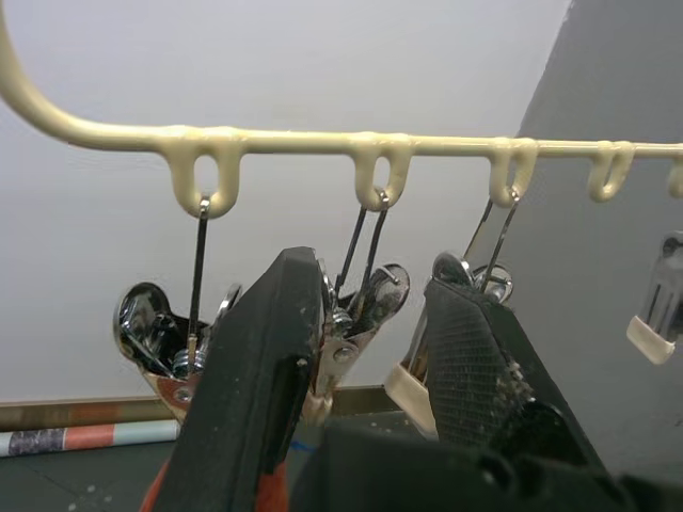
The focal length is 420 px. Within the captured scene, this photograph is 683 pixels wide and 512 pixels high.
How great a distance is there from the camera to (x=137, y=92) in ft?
1.68

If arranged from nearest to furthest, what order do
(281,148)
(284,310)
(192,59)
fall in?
1. (284,310)
2. (281,148)
3. (192,59)

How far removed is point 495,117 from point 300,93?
35.7 centimetres

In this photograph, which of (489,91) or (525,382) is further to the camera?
(489,91)

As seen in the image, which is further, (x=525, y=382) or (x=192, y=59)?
(x=192, y=59)

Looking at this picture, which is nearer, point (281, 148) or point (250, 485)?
point (250, 485)

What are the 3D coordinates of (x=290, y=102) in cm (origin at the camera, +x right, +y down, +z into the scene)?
(-7.0, -21.5, 58.8)

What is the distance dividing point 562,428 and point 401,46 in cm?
63.0

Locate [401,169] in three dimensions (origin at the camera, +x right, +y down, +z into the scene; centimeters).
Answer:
(2.0, -2.8, 13.7)

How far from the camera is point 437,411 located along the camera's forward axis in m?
0.08

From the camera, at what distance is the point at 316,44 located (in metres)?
0.55

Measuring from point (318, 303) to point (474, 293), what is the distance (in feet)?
0.11

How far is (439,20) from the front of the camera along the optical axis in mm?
595

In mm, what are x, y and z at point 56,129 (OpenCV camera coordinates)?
(-63, -28, 92)

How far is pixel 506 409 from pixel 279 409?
3.5 centimetres

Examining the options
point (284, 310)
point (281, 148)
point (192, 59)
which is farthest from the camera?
point (192, 59)

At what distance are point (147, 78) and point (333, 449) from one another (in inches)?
22.48

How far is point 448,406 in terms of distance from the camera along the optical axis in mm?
79

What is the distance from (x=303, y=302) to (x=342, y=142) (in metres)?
0.07

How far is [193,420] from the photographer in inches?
2.16

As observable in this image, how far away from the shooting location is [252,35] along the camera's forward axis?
0.52 metres

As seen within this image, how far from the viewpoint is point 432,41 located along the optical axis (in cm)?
61.0

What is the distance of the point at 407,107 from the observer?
65.6 cm
